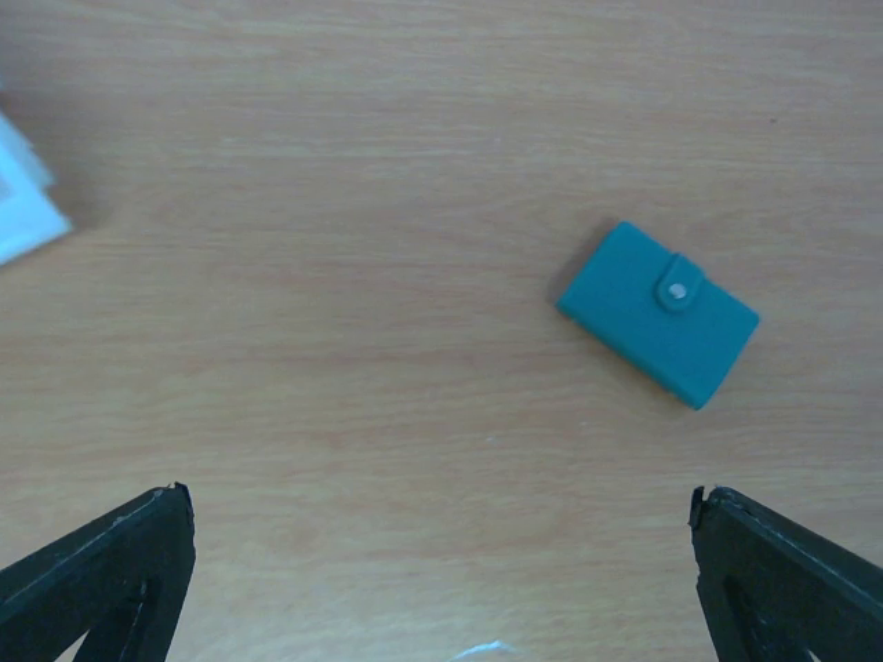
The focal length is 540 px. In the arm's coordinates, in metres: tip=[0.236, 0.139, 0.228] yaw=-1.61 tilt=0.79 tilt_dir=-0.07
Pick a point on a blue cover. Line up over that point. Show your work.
Blue cover: at (639, 295)
Where the gripper would land: (429, 518)
Offset right in the image ≈ 0.125 m
Offset up in the image ≈ 0.129 m
Image right, in the arm's axes = (cos(yaw), sin(yaw)) = (cos(-1.61), sin(-1.61)) = (-0.039, -0.999)
Image up, in the arm's axes = (-sin(yaw), cos(yaw)) = (0.999, -0.039)
Move = offset right × image right + offset up × image up = 0.125 × (-0.039, -0.999) + 0.129 × (0.999, -0.039) = (0.124, -0.130) m
Goal = tip + move = (0.236, 0.139) + (0.124, -0.130) = (0.360, 0.009) m
Length of the move = √(0.124² + (-0.130)²) = 0.180 m
Lined up already (within 0.02 m)? 0.180 ≥ 0.02, so no
